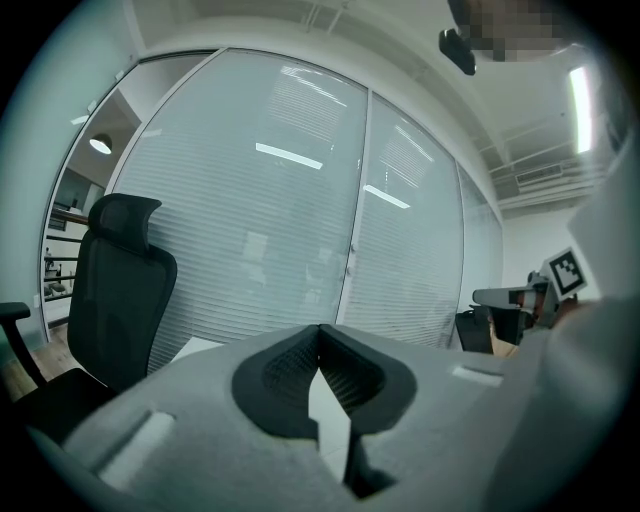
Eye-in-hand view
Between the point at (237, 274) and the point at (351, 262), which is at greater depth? the point at (351, 262)
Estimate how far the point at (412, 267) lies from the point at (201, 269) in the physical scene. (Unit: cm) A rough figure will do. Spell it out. ninety-six centimetres
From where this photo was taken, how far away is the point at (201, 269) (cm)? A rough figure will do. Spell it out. forty-four centimetres
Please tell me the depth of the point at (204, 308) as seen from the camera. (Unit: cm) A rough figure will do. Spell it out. forty-three centimetres
